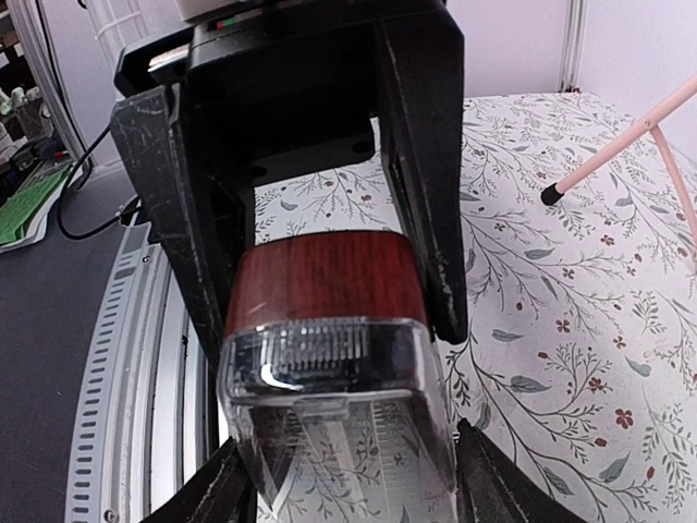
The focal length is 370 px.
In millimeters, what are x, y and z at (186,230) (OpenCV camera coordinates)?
(-37, -7, 80)

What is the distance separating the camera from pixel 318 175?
1.510ft

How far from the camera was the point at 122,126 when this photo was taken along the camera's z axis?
77mm

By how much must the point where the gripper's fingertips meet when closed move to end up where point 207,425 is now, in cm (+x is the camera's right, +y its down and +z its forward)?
(-11.0, 7.4, 15.6)

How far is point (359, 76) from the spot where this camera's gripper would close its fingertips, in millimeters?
104

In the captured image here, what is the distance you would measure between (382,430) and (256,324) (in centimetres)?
3.0

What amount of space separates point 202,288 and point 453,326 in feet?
0.195

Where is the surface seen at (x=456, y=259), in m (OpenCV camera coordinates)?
(0.024, 0.000, 0.081)

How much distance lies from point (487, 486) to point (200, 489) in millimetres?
59

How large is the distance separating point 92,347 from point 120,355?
1.78 inches

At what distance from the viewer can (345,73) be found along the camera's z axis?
9.4 cm

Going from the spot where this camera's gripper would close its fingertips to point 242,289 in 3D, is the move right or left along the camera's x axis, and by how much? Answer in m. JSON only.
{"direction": "left", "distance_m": 0.023}

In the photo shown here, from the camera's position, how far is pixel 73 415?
0.248m

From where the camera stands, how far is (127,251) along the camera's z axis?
0.398 meters

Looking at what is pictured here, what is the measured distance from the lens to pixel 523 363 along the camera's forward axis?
25.3 cm

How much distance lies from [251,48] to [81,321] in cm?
38.4

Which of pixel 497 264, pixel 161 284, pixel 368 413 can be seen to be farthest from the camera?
pixel 161 284

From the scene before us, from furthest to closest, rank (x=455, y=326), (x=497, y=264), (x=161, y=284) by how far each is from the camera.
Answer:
(x=161, y=284) → (x=497, y=264) → (x=455, y=326)

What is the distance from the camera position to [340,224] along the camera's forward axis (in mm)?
387

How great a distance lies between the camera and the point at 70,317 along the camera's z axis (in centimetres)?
33.2

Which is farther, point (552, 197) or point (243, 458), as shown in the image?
point (552, 197)

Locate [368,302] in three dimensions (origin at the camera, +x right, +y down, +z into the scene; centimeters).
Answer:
(0.3, 0.7, 6.4)

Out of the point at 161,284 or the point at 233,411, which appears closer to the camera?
the point at 233,411

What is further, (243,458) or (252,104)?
(252,104)

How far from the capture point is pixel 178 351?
293mm

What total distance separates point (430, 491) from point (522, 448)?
0.590 feet

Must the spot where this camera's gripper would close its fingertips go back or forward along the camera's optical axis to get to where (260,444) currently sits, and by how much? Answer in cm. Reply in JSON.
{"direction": "back", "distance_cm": 2.8}
